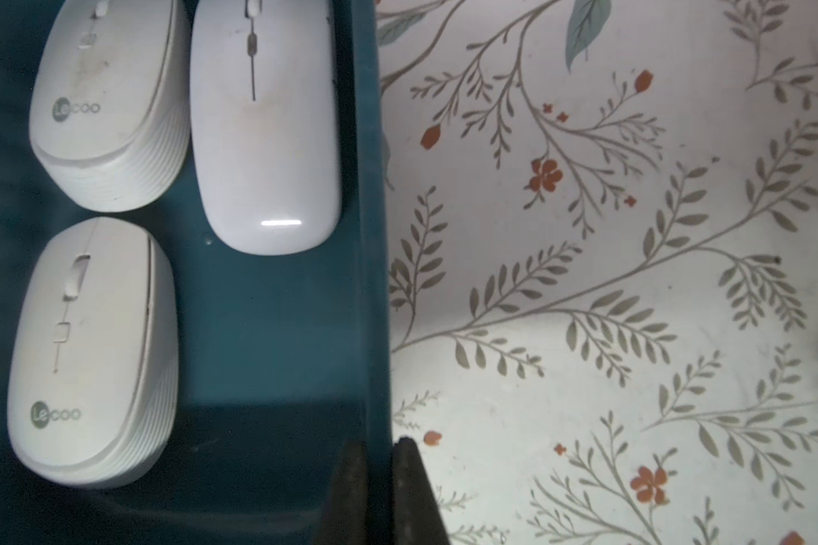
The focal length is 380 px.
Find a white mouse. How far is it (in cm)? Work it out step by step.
Pixel: (262, 90)
Edges: (190, 110), (335, 103)
Apparent size = sqrt((335 - 190)^2 + (110 - 103)^2) = 145 px
True size ≈ 5.3 cm
Depth = focal length * true size / apparent size = 380 * 5.3 / 145 = 13.9 cm
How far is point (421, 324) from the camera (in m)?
0.154
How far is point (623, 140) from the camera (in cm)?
14.9
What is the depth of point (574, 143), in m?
0.151
